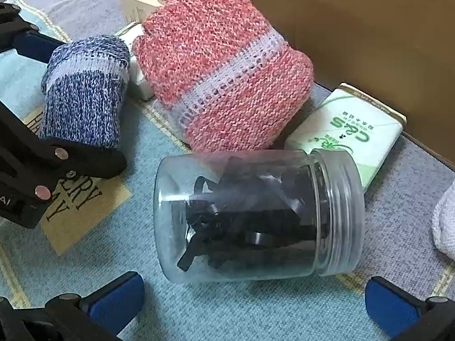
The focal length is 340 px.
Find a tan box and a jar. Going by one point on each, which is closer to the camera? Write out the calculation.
Tan box: at (138, 1), depth ≈ 21.2 cm
Jar: at (233, 214), depth ≈ 11.6 cm
Depths: 11.6 < 21.2
Closer: jar
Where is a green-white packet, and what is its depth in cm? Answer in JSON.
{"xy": [350, 120], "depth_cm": 17.7}
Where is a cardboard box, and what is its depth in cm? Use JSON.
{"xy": [401, 5], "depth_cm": 13.3}
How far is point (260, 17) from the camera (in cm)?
14.1
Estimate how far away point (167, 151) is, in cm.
19.0
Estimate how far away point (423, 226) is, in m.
0.17
